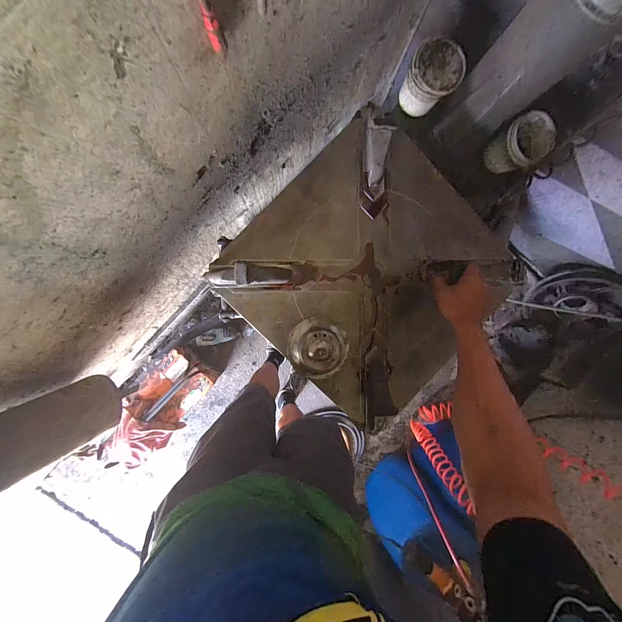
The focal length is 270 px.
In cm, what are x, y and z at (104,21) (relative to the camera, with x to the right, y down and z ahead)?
(-18.0, -25.3, 23.4)

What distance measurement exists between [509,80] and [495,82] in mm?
29

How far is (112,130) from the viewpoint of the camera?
0.308m

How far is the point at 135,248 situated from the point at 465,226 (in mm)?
725

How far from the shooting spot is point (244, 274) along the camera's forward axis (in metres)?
0.531

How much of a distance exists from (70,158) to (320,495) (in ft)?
1.916

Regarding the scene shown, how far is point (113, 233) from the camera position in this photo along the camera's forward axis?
0.433 metres

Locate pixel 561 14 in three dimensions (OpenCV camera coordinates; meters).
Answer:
(0.448, -0.530, 0.480)

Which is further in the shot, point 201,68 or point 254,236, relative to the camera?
point 254,236

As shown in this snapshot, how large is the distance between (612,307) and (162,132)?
184.9cm

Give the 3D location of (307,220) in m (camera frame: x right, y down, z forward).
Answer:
(-0.009, -0.210, 0.620)

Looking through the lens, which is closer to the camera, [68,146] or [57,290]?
[68,146]

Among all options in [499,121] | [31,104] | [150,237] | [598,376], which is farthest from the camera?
[598,376]

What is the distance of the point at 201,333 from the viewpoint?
1.242 metres

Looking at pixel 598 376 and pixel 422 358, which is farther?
pixel 598 376

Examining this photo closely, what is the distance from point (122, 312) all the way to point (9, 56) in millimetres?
556

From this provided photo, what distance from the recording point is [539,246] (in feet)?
4.281

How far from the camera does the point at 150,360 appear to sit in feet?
4.153

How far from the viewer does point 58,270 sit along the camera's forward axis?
0.400 metres

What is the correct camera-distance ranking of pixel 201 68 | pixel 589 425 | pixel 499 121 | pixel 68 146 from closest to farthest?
pixel 68 146 → pixel 201 68 → pixel 499 121 → pixel 589 425

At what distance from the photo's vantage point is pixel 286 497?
0.437 m

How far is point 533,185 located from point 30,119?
57.85 inches

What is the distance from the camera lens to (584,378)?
1414mm
